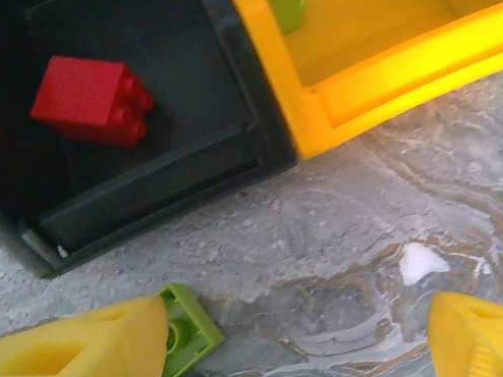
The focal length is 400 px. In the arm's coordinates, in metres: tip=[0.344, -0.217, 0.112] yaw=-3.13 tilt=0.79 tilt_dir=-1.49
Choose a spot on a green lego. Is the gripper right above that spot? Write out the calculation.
Green lego: pixel (194, 334)
Going straight down, the gripper lands at: (309, 313)
Error right in the picture: about -0.047 m
Error up in the picture: about -0.008 m
Picture right, in the arm's axes = (cos(yaw), sin(yaw)) = (cos(-3.13), sin(-3.13)) = (-1.000, -0.012)
Picture up, in the arm's axes = (-sin(yaw), cos(yaw)) = (0.012, -1.000)
Move = error right * picture right + error up * picture up = -0.047 * (-1.000, -0.012) + (-0.008) * (0.012, -1.000) = (0.047, 0.009) m
Target = tip + move = (0.344, -0.217) + (0.047, 0.009) = (0.391, -0.208) m
Length of the move = sqrt(0.047^2 + 0.009^2) = 0.048 m
Lined up (within 0.02 m)? 0.048 >= 0.02, so no
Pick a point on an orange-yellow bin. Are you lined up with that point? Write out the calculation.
Orange-yellow bin: pixel (423, 8)
Going straight down, the gripper lands at: (309, 313)
Error right in the picture: about 0.065 m
Error up in the picture: about 0.155 m
Picture right, in the arm's axes = (cos(yaw), sin(yaw)) = (cos(-3.13), sin(-3.13)) = (-1.000, -0.012)
Picture up, in the arm's axes = (-sin(yaw), cos(yaw)) = (0.012, -1.000)
Move = error right * picture right + error up * picture up = 0.065 * (-1.000, -0.012) + 0.155 * (0.012, -1.000) = (-0.063, -0.156) m
Target = tip + move = (0.344, -0.217) + (-0.063, -0.156) = (0.281, -0.373) m
Length of the move = sqrt((-0.063)^2 + (-0.156)^2) = 0.168 m
Lined up (within 0.02 m)? 0.168 >= 0.02, so no
